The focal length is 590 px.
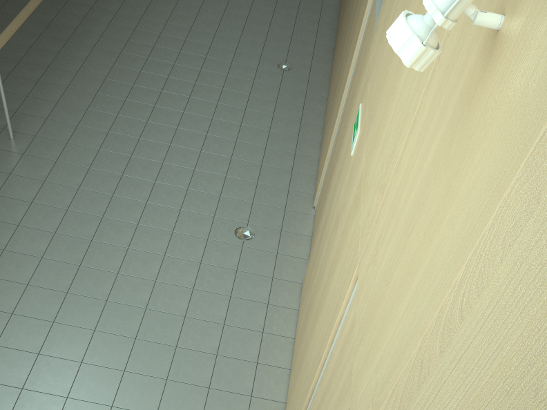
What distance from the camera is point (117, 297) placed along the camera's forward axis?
15.6 feet

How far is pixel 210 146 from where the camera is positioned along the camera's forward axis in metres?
6.60

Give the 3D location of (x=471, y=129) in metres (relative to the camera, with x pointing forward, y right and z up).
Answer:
(1.38, 0.42, 0.15)

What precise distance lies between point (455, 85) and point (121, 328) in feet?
11.6

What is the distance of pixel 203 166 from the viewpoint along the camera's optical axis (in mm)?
6313

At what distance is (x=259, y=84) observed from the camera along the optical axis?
7.76m

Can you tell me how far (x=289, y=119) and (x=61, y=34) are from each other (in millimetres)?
2985

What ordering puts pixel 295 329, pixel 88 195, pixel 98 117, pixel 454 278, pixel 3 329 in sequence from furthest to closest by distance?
pixel 98 117
pixel 88 195
pixel 295 329
pixel 3 329
pixel 454 278

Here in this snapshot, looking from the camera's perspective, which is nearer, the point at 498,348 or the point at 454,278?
the point at 498,348

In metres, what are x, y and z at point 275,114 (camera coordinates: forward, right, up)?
(7.30, 0.02, 0.98)

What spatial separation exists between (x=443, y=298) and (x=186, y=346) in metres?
3.51

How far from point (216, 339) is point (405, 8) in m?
2.70

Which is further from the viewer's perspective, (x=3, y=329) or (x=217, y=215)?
(x=217, y=215)

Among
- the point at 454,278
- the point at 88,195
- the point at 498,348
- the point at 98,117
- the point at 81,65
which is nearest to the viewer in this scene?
the point at 498,348

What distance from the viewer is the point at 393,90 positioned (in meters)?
2.64

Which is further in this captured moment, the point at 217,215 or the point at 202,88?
the point at 202,88

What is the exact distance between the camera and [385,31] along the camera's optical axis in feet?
11.2

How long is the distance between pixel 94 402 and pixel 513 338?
3675 millimetres

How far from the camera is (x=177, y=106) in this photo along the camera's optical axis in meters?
7.09

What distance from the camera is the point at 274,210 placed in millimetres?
5957

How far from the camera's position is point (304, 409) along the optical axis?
10.2 ft

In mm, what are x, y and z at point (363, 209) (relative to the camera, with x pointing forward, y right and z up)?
(2657, 389, -25)

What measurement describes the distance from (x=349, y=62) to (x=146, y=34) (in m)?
3.62
